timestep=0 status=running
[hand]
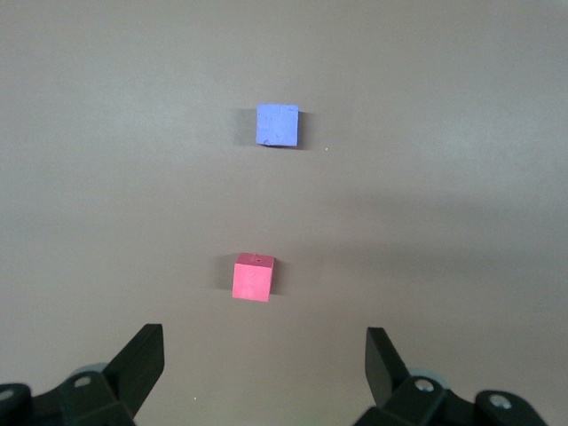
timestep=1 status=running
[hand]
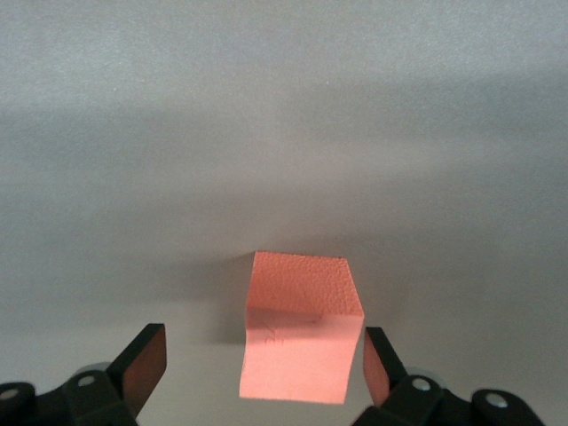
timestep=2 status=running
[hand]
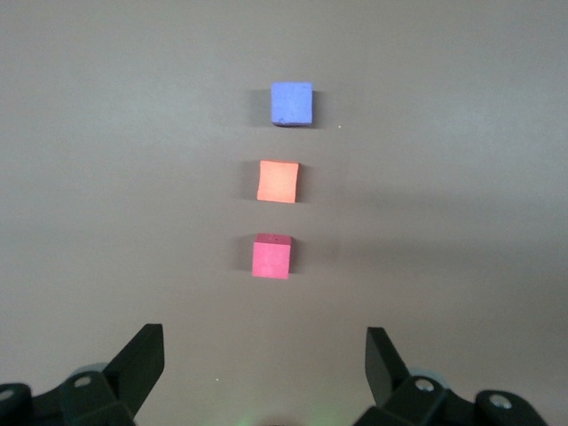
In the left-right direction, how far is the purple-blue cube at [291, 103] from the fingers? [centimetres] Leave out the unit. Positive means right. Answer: 1.7
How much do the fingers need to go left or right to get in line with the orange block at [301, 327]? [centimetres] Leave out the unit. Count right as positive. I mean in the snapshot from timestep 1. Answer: 1.7
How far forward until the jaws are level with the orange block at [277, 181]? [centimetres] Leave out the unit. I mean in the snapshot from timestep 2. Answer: 38.6
